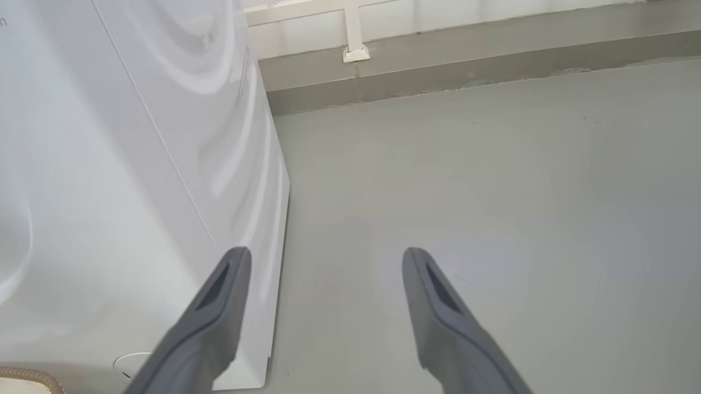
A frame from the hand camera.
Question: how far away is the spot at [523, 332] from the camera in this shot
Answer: 48.8 cm

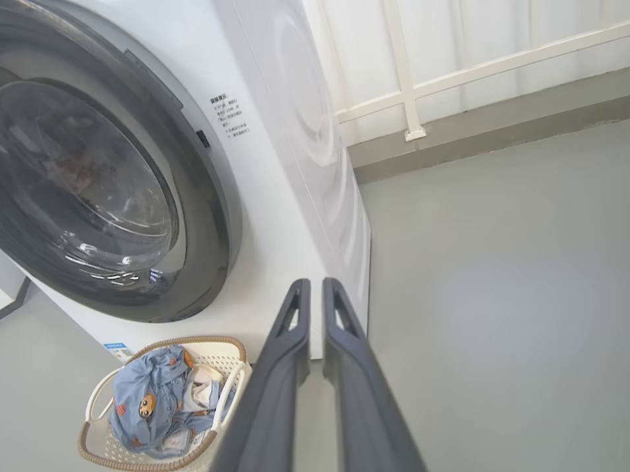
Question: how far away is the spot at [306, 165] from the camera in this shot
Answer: 45.9 cm

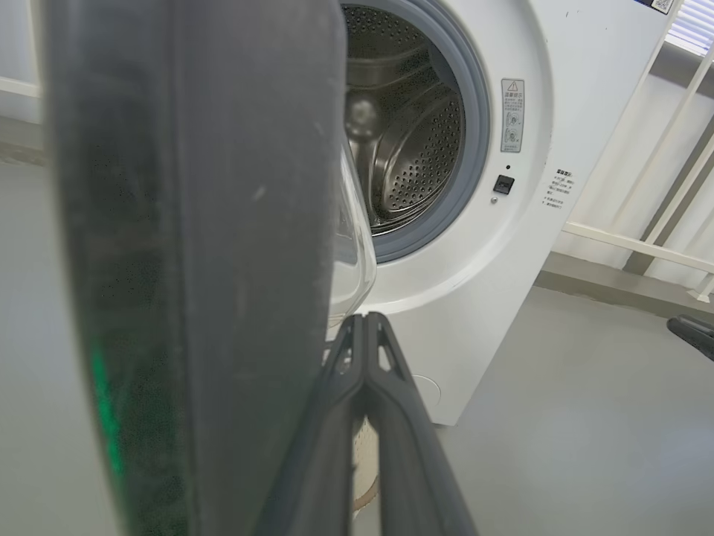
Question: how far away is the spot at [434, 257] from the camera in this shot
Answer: 51.2 cm

